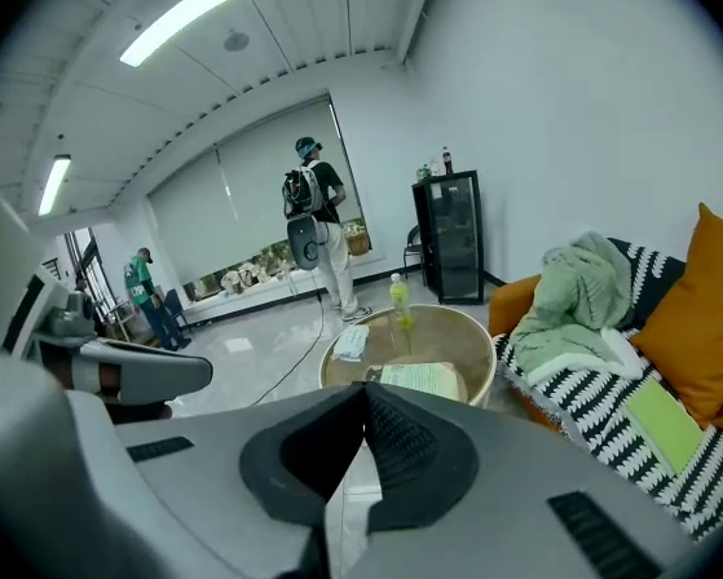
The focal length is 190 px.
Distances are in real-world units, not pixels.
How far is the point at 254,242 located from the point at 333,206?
5.508 ft

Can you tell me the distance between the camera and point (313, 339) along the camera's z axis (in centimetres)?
174.1

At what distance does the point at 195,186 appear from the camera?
2325 millimetres

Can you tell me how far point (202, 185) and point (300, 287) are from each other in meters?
2.27

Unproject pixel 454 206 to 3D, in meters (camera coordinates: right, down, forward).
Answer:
(0.688, -0.621, 1.300)

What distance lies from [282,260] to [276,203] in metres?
0.82

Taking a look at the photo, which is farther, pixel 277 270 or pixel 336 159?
pixel 277 270

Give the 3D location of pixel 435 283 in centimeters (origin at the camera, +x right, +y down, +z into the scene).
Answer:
(73.7, -5.8, 187.7)

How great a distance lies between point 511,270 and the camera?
54.39 inches

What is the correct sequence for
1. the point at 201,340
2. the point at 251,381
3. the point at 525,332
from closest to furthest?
the point at 525,332 → the point at 251,381 → the point at 201,340

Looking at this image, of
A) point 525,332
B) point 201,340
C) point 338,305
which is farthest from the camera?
point 201,340

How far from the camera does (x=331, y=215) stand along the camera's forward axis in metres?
1.66

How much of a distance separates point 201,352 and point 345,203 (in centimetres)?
271.7

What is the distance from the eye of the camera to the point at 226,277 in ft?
9.04

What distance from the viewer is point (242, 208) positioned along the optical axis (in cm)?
247.6

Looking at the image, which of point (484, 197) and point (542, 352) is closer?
point (542, 352)

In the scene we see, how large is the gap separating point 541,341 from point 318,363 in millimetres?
1350

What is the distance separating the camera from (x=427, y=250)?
182.4cm

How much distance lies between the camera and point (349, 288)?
1879 millimetres

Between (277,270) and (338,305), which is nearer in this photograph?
(338,305)

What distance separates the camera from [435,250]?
1496 mm

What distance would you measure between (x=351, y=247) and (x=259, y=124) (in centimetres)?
218.8

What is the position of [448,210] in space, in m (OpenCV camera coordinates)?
(0.647, -0.598, 1.329)
